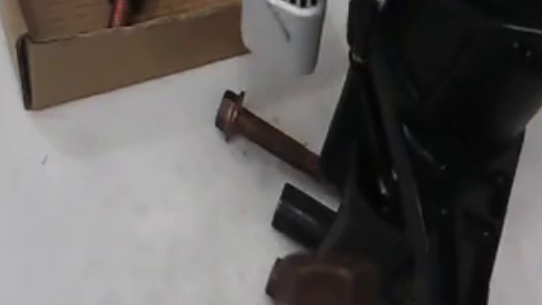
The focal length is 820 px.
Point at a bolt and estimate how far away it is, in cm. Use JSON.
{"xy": [235, 120], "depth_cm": 32.1}
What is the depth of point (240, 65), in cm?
35.7
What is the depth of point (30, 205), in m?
0.30
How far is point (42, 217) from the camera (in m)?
0.30
